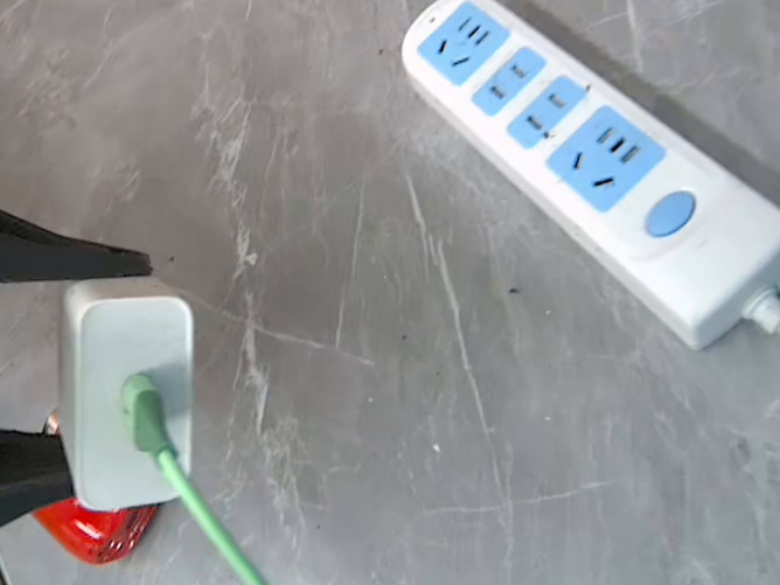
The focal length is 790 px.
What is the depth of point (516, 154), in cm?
33.2
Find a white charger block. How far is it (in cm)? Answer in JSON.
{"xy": [129, 326], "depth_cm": 21.1}
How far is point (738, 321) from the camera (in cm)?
28.3
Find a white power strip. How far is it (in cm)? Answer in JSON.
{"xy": [649, 204], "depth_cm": 29.7}
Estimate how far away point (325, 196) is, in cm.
40.6
